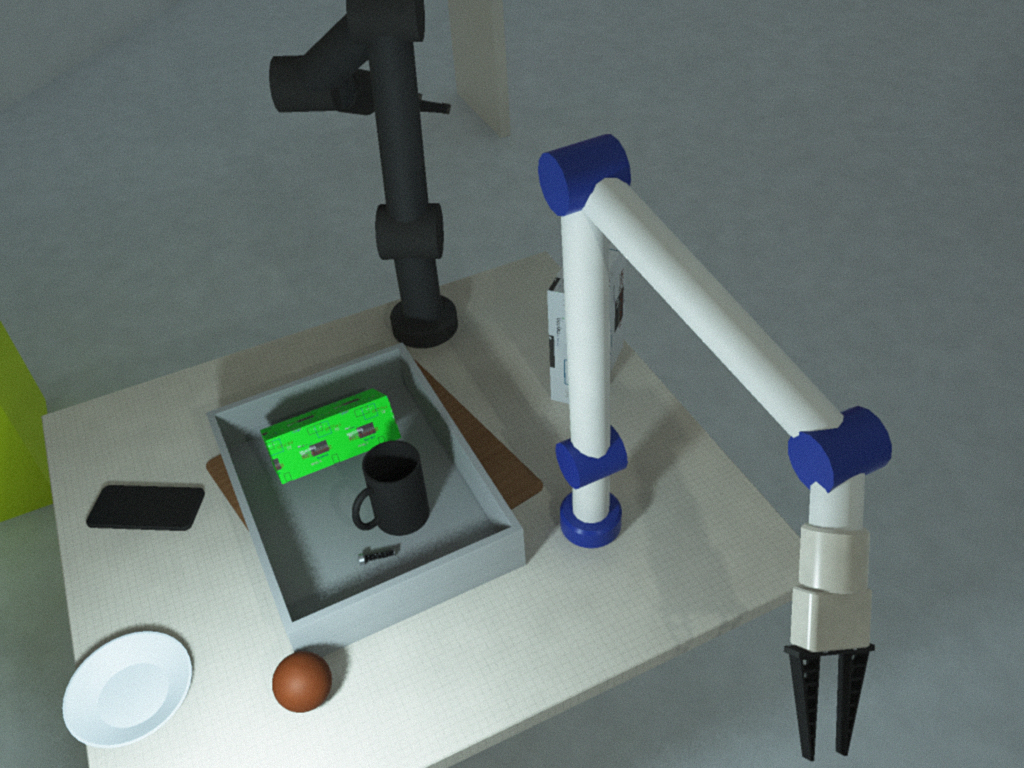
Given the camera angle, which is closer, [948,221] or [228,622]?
[228,622]

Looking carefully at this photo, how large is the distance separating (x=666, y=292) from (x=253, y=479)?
0.715 meters

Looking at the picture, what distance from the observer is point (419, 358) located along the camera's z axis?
4.832ft

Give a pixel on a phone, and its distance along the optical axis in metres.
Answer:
(146, 508), 1.266 metres

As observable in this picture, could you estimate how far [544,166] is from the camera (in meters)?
0.862

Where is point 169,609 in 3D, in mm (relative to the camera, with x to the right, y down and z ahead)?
(-431, 284, 1155)

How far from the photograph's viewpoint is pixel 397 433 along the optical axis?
126.9 centimetres

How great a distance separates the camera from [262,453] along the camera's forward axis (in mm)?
1335

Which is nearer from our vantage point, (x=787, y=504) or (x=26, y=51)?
(x=787, y=504)

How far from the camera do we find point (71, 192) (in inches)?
126.15

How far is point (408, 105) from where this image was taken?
127.1 cm

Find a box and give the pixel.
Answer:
(330, 434)

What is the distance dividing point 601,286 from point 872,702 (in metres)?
1.192

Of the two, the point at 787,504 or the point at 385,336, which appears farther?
the point at 787,504

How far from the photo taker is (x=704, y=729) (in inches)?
66.51

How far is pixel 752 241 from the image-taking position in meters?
2.777

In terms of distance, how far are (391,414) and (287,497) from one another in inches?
7.30

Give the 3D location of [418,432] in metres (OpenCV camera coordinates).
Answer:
(-0.137, 0.071, 1.348)

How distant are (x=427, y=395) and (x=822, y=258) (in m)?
1.773
